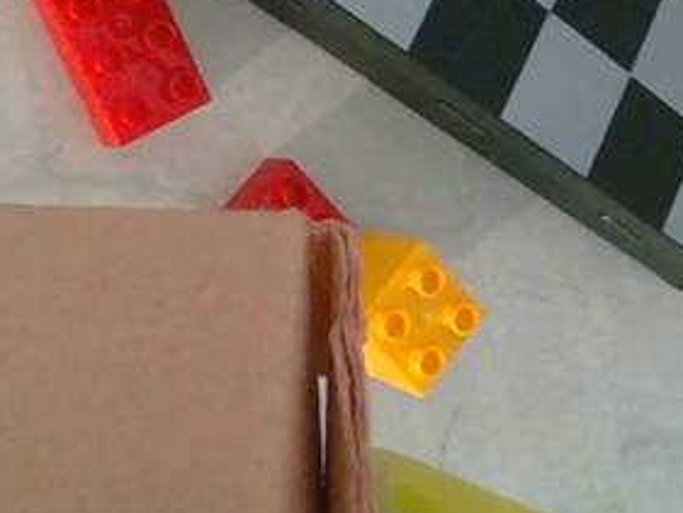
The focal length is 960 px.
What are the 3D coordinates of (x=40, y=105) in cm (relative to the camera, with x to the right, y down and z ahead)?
(-8.8, -4.4, 27.2)

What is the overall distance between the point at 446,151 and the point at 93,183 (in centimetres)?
12.6

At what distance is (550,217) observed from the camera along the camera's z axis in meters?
0.364

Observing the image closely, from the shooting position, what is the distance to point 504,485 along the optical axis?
1.202 ft

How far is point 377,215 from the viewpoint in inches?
12.97

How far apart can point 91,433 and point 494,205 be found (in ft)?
0.956

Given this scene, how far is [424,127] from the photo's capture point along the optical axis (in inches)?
13.16

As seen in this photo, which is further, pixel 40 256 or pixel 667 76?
pixel 667 76

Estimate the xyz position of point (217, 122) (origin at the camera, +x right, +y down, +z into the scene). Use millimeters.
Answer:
(-39, -42, 298)

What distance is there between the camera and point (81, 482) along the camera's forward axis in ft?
0.223

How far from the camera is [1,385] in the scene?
76 mm

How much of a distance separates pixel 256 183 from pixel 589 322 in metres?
0.154

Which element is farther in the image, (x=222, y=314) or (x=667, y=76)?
(x=667, y=76)

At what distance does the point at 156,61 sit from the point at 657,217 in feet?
0.593

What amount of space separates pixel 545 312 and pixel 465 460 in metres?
0.062

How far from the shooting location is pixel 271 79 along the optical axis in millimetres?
305

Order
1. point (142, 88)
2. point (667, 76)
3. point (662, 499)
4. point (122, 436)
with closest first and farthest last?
point (122, 436)
point (142, 88)
point (667, 76)
point (662, 499)

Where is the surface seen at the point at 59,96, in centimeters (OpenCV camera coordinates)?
(-8.3, -4.7, 27.5)

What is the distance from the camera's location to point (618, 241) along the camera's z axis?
1.216ft

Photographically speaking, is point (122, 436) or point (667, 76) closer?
point (122, 436)

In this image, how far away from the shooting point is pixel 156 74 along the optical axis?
0.268 metres

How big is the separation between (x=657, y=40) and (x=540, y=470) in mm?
164

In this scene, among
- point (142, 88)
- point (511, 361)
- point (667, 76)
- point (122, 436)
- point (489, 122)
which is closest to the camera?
point (122, 436)
